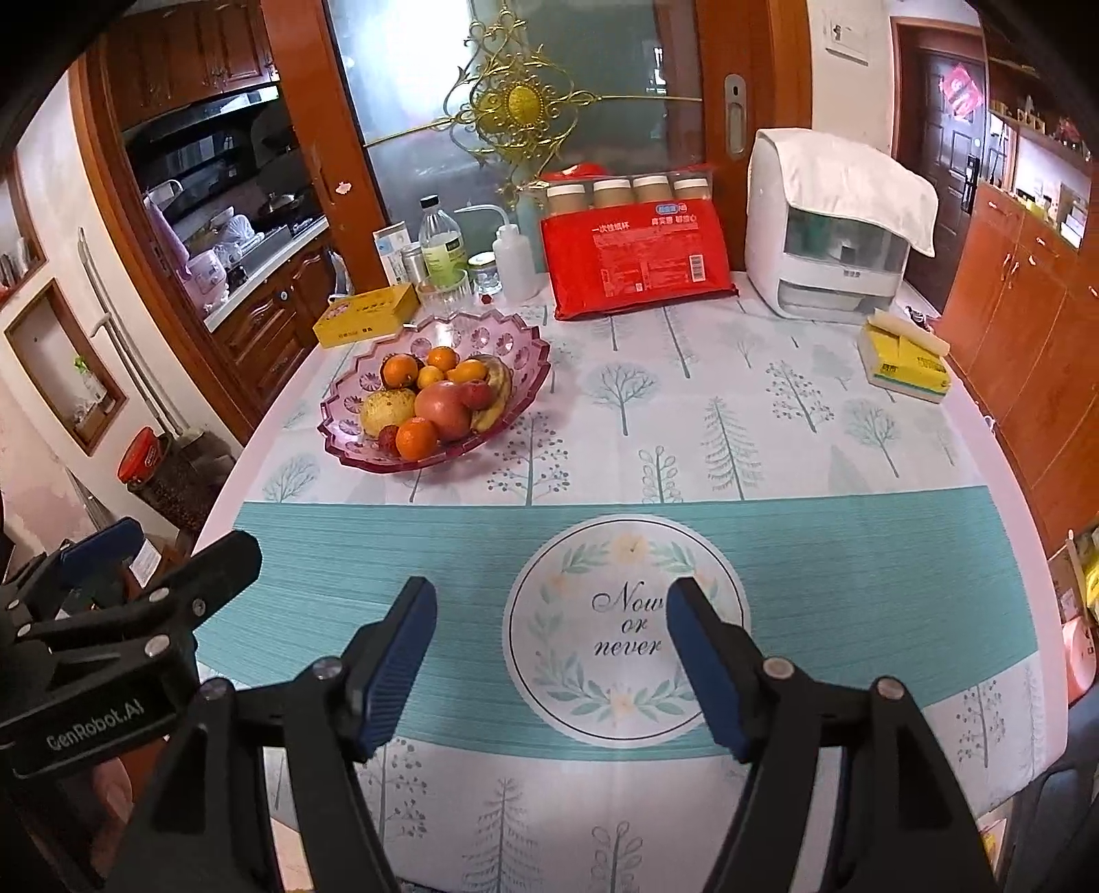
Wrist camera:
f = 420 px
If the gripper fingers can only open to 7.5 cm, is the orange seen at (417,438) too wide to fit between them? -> No.
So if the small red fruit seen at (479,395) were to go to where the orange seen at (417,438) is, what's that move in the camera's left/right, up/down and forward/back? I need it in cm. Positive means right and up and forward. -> (-5.6, -4.6, -2.6)
